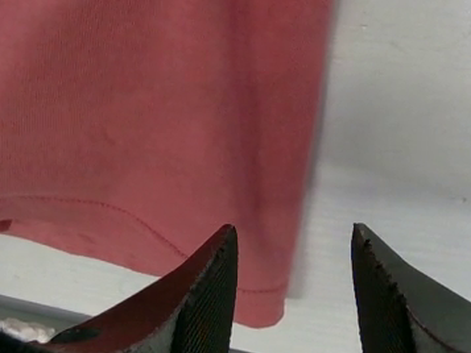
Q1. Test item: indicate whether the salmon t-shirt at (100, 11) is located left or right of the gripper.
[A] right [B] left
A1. B

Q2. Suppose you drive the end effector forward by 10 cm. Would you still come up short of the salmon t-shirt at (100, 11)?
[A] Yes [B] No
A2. B

